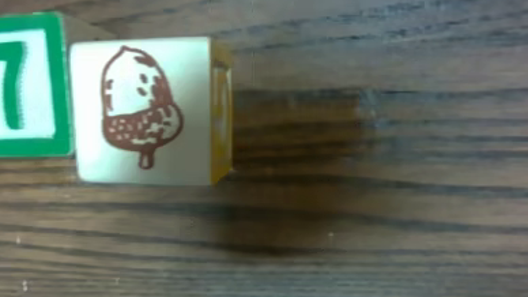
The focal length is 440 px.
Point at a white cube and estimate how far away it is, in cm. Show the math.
Pixel: (150, 83)
Opposite edges: (150, 40), (154, 183)
Apparent size = √((154 - 150)² + (183 - 40)²) = 143 px
True size ≈ 2.9 cm
Distance = focal length · true size / apparent size = 440 · 2.9 / 143 = 8.9 cm
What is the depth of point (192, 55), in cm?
8.7
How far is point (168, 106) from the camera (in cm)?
9.0
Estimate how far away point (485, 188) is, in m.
0.11
